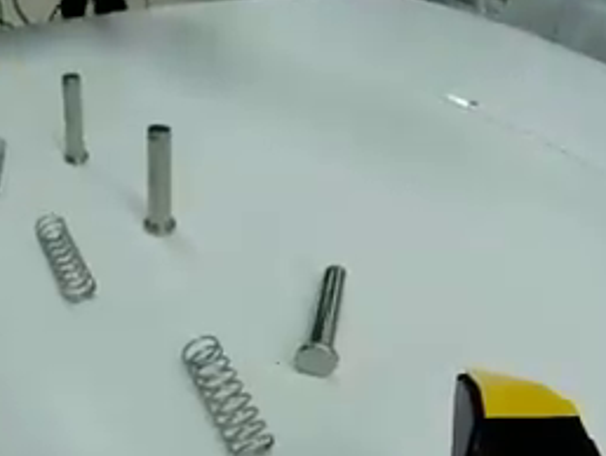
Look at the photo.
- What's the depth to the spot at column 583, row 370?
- Approximately 21.5 centimeters
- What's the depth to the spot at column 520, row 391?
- Approximately 9.5 centimeters
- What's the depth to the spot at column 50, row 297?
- Approximately 20.1 centimeters
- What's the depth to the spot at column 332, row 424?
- Approximately 17.9 centimeters
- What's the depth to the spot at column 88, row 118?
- Approximately 35.1 centimeters
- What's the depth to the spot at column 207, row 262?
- Approximately 24.3 centimeters
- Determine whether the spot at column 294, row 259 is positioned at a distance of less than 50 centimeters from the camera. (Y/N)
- Y
